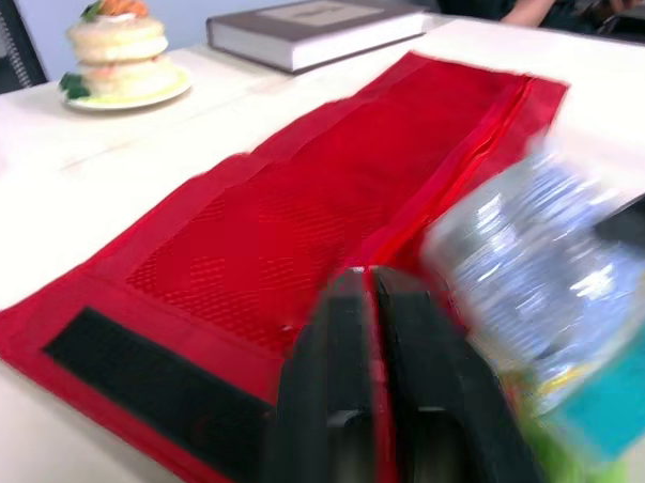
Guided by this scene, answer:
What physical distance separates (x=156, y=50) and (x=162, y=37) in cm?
1.6

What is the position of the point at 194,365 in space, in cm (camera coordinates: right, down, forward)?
(-4.3, 4.2, 14.2)

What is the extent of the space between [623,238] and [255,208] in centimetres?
15.7

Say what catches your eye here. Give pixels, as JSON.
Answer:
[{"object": "black strip", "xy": [146, 385]}]

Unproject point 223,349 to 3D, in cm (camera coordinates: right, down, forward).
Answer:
(-3.4, 3.7, 14.5)

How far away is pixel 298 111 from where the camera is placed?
1.200 ft

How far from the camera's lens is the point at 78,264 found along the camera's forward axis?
0.206 m

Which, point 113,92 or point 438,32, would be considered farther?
point 438,32

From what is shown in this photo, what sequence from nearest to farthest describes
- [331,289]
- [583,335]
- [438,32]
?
[331,289]
[583,335]
[438,32]

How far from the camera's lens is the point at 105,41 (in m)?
0.345

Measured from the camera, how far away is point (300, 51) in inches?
17.55

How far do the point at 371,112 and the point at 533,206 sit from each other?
21.4 cm

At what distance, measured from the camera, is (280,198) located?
0.732ft

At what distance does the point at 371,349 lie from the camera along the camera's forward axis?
0.211 ft

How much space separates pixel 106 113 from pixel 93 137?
0.050 metres

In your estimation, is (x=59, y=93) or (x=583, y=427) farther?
(x=59, y=93)

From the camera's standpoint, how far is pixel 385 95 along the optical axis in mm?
358

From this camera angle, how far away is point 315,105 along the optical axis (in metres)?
0.377
